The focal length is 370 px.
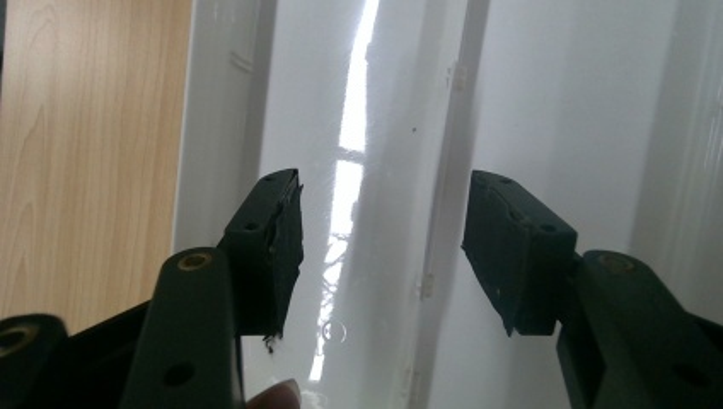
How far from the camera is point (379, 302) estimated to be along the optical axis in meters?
0.140

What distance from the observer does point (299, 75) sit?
5.59 inches

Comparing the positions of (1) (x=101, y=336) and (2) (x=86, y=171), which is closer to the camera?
(1) (x=101, y=336)

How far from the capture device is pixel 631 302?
0.204ft

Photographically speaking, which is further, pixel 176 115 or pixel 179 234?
pixel 176 115

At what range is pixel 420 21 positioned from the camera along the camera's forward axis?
5.08 inches

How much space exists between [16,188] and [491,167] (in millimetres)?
403

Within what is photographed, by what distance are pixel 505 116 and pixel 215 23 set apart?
0.354ft

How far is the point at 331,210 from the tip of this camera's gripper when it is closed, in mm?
38

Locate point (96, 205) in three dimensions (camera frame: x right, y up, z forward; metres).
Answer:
(-0.222, -0.001, 0.307)

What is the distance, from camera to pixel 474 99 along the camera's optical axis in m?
0.127

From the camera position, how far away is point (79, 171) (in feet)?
1.013

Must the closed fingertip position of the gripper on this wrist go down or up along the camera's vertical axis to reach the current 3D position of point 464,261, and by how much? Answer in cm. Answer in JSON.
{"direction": "down", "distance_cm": 2.5}

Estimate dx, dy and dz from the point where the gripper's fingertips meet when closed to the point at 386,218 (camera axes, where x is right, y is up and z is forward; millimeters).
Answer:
(4, -10, 30)

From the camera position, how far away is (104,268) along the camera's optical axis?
310 millimetres

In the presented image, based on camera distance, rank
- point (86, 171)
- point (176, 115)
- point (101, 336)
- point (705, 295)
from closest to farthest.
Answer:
1. point (101, 336)
2. point (705, 295)
3. point (176, 115)
4. point (86, 171)

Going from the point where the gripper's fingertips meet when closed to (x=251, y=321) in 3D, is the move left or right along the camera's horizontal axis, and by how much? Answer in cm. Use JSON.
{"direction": "left", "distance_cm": 2.9}

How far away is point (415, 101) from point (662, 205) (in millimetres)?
86

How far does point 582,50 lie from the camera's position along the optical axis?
118 millimetres

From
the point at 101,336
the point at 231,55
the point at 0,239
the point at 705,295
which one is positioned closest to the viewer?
the point at 101,336

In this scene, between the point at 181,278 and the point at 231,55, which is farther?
the point at 231,55

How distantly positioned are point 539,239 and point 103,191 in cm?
34.0

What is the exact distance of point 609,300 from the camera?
63 mm

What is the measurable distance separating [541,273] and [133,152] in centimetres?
31.5

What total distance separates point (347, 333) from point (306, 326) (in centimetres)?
1.7

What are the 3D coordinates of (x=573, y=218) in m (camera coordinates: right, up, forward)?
(0.070, -0.005, 0.122)

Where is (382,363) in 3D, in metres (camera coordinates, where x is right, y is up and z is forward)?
(0.008, -0.061, 0.141)
